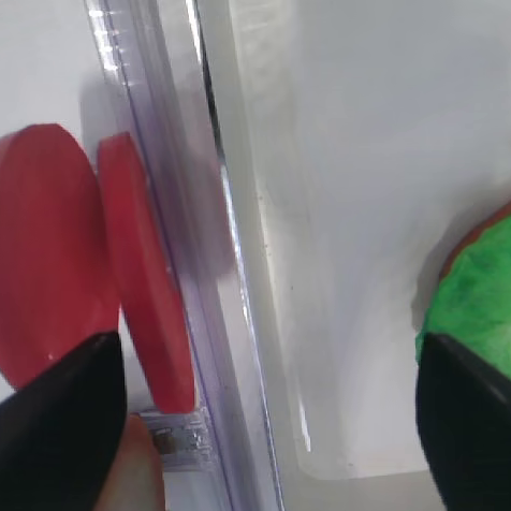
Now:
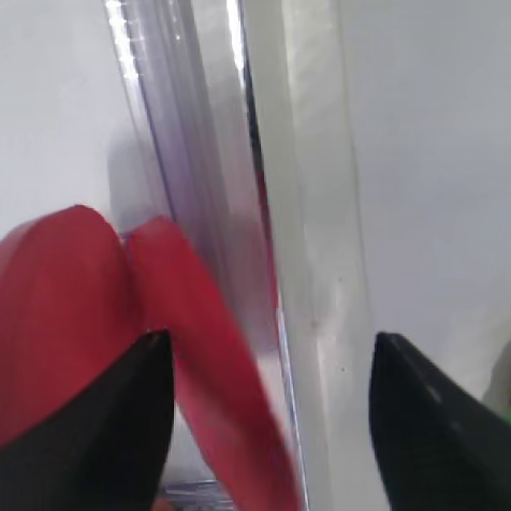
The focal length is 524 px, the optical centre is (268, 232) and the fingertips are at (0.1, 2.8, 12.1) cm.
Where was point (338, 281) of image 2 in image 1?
[283, 205]
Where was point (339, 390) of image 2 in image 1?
[290, 307]
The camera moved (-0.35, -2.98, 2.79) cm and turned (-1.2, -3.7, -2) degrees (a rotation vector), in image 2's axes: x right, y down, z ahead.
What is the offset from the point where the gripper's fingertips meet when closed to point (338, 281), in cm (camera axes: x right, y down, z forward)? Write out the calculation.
Match in image 1: (283, 205)
Lens distortion: small
Corrected for the turn = (283, 205) rotated by (1.2, 3.7, 2) degrees = (318, 195)
Disparity in y = 195 - 281 = -86 px
Pixels from centre = 195 - 232 = -37 px
Depth = (focal length * move down - pixels from centre * move ahead) / disparity = (524 * (-2.98) - (-37) * 2.79) / (-86) = (-1561.52 - (-103.23)) / (-86) = -1458.29 / (-86) = 17.0 cm
Right of the camera = (x - centre x) * depth / focal length = (338 - 268) * 17.0 / 524 = 2.3 cm
Down from the camera = (y - centre y) * depth / focal length = (281 - 232) * 17.0 / 524 = 1.6 cm
From the fingertips = (right, down, depth) - fingertips = (2.3, 1.6, 17.0) - (0.1, 2.8, 12.1) = (2.2, -1.2, 4.9) cm
Between the fingers? no
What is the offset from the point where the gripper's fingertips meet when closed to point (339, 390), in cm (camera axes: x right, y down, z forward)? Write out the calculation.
Match in image 1: (290, 307)
Lens distortion: small
Corrected for the turn = (290, 307) rotated by (1.2, 3.7, 2) degrees = (321, 297)
Disparity in y = 297 - 390 = -93 px
Pixels from centre = 297 - 232 = 65 px
Depth = (focal length * move down - pixels from centre * move ahead) / disparity = (524 * (-2.98) - 65 * 2.79) / (-93) = (-1561.52 - 181.35) / (-93) = -1742.87 / (-93) = 18.7 cm
Right of the camera = (x - centre x) * depth / focal length = (339 - 268) * 18.7 / 524 = 2.5 cm
Down from the camera = (y - centre y) * depth / focal length = (390 - 232) * 18.7 / 524 = 5.6 cm
From the fingertips = (right, down, depth) - fingertips = (2.5, 5.6, 18.7) - (0.1, 2.8, 12.1) = (2.4, 2.8, 6.6) cm
Between the fingers? no
